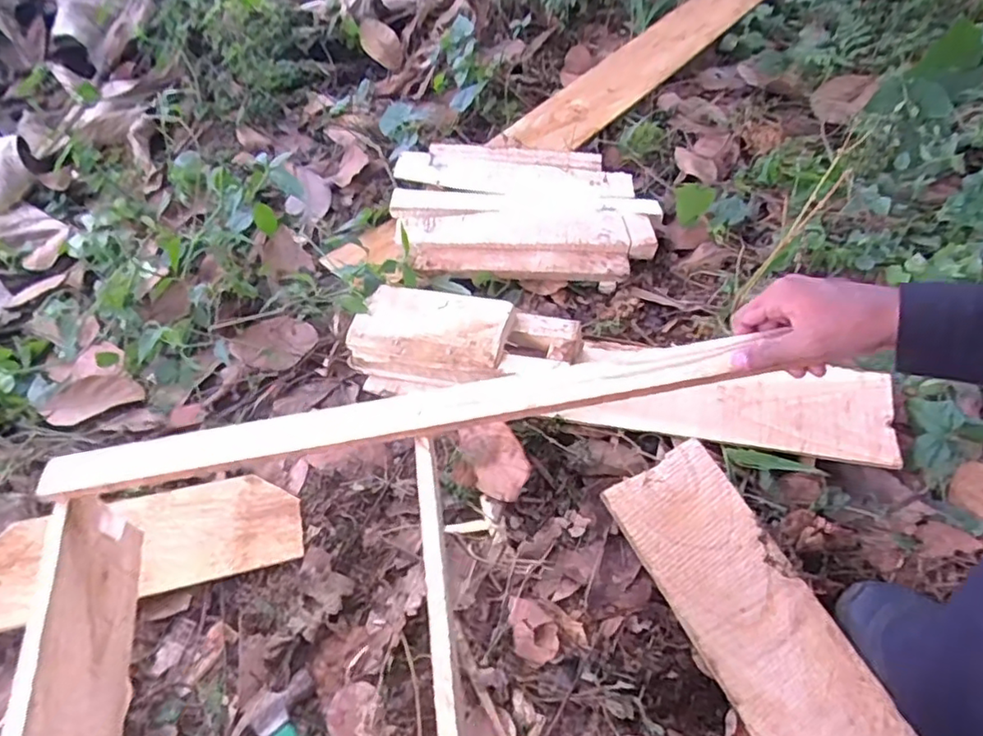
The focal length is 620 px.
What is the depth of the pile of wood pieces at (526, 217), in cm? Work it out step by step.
Endpoints: (392, 195), (662, 216)
Real size ≈ 38.4 cm
Size in pixels = √((662 − 392)² + (216 − 195)²) = 271 px
Distance from the camera = focal length × real size ÷ size in pixels = 620 × 38.4 ÷ 271 = 87.9 cm
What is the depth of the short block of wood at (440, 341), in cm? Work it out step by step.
Endpoints: (347, 329), (503, 350)
Real size ≈ 18.8 cm
Size in pixels = √((503 − 347)² + (350 − 329)²) = 157 px
Distance from the camera = focal length × real size ÷ size in pixels = 620 × 18.8 ÷ 157 = 74.2 cm
